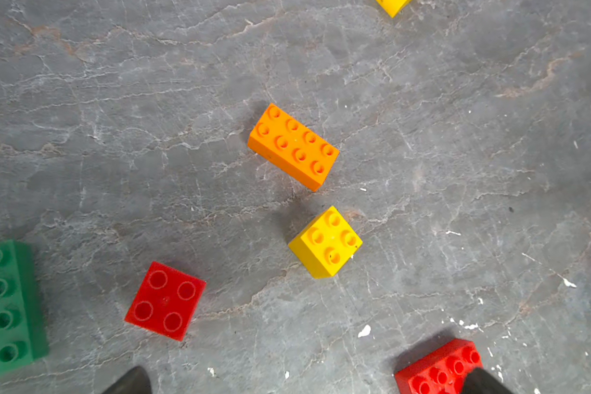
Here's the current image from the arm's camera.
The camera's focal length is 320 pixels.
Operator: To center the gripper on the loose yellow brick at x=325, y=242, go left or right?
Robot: Right
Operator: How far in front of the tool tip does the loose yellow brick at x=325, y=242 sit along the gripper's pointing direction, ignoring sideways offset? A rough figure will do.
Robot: 0.11 metres
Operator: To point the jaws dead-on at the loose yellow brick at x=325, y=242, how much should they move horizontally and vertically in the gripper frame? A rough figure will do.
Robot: 0.01 metres to the right; 0.03 metres down
